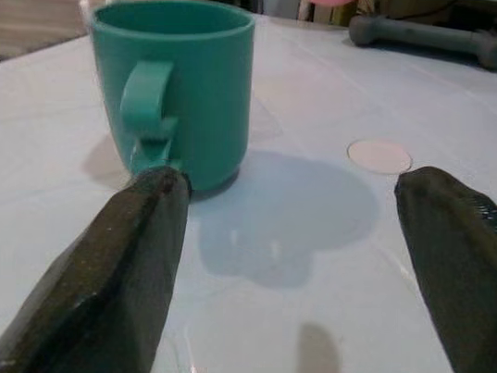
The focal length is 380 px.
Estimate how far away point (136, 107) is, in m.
0.14
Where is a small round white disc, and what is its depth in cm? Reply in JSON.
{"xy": [378, 154], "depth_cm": 28.1}
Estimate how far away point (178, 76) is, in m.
0.17
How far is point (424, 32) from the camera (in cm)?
46.6
